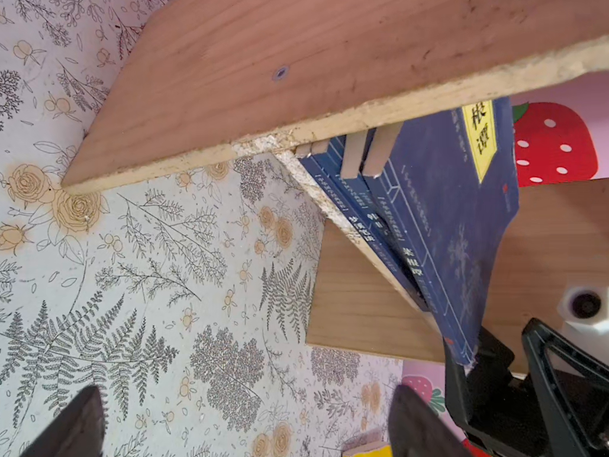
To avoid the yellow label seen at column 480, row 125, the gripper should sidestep left.
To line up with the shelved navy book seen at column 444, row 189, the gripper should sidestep right.
